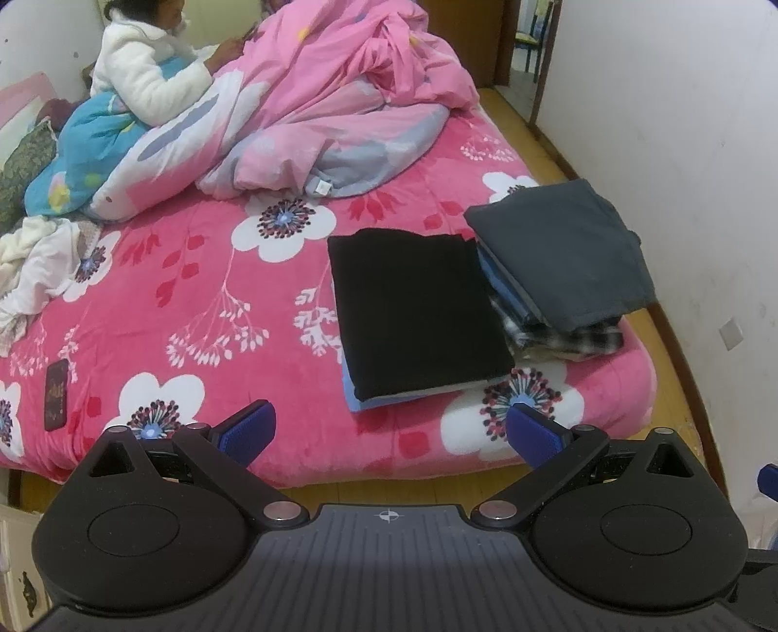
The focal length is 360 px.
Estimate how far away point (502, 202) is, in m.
0.589
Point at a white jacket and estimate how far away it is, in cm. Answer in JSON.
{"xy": [160, 99], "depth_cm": 64.7}
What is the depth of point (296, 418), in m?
0.537
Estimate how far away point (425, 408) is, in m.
0.543
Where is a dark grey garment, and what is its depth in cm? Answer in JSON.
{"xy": [560, 242], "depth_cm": 51.3}
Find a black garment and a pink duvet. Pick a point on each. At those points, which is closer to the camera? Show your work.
Black garment: pixel (419, 325), depth ≈ 52.2 cm
Pink duvet: pixel (198, 310), depth ≈ 65.9 cm
Comparison: 52.2 < 65.9
Closer to the camera: black garment
